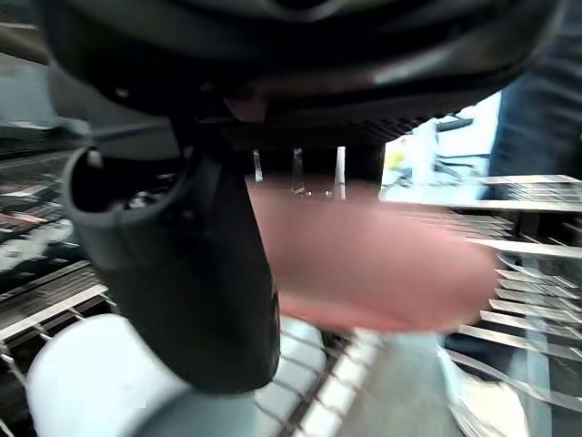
[request] Tell me the distance from the camera to pixel <382, 303>. Measure in meters.
[reply] Close to 0.124 meters.
[request] I want to know how far pixel <207, 376> is from the camera. Measure in meters.
[reply] Approximately 0.068 meters.
[request] From the camera's point of view, is pixel <384, 248> or pixel <58, 104> farther away?
[reply] I'd go with pixel <384, 248>.
[request] depth from camera for pixel <167, 351>
Measure in meters.
[reply] The depth is 0.062 meters.
[request] Pixel <336, 315> is how far from the camera? Measure in meters.
[reply] Somewhere near 0.132 meters.
[request] For the log: distance between pixel <167, 351> and pixel <240, 333>? Measure in meters.
[reply] Around 0.016 meters.
[request] How far does the camera sit from pixel <240, 333>? Measure in meters.
[reply] It's 0.063 meters away.
